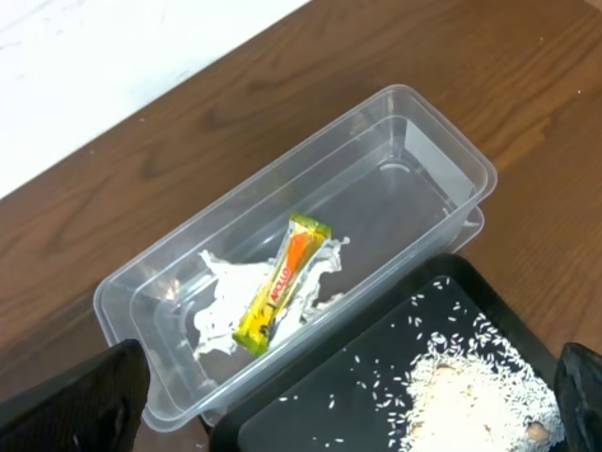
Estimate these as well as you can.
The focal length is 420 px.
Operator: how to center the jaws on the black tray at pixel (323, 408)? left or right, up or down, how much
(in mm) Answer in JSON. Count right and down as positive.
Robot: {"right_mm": -22, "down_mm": 228}
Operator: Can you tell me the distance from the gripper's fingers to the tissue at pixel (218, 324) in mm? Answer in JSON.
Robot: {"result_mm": 331}
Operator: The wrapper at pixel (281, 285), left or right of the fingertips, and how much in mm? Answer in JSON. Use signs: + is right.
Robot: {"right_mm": -62}
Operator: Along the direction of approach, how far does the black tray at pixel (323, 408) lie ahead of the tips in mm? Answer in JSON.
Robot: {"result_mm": 196}
